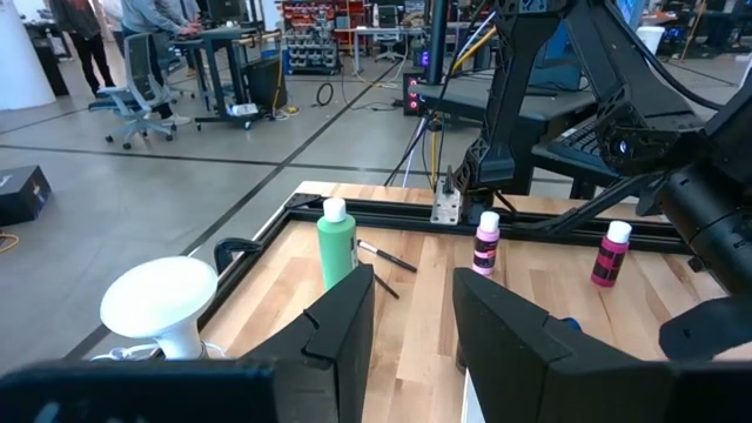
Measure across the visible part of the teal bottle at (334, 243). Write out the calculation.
True size ≈ 4.5 cm
Endpoints: (319, 244), (355, 242)
Apparent size = sqrt((355 - 319)^2 + (244 - 242)^2) = 36 px
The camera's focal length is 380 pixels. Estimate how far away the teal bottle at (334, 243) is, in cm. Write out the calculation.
Depth = focal length * true size / apparent size = 380 * 4.5 / 36 = 47.5 cm
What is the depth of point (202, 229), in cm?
228.1
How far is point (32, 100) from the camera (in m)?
4.359
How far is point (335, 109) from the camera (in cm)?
441.8
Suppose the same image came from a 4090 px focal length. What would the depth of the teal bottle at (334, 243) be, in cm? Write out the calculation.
Depth = focal length * true size / apparent size = 4090 * 4.5 / 36 = 511.2 cm
